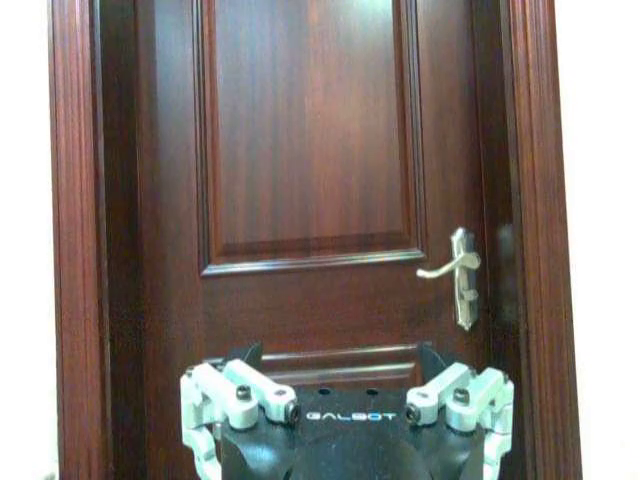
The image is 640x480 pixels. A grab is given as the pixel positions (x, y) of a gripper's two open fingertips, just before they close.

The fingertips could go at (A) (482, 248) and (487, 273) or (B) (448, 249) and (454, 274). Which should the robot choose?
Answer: B

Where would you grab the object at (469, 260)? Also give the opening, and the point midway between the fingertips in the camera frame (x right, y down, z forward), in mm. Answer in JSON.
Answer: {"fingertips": [[442, 255], [445, 278]], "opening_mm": 33, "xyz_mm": [218, 32, 606]}

